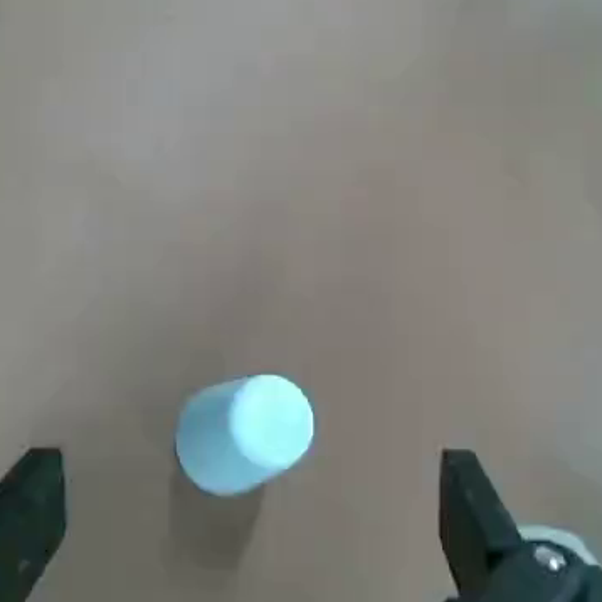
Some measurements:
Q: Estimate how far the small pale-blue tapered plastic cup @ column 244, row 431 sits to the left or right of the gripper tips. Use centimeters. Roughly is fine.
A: 2 left
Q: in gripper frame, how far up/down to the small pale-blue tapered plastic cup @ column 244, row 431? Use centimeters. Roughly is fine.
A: 9 down
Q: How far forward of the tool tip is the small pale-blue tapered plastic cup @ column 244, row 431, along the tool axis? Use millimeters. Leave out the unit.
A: 222
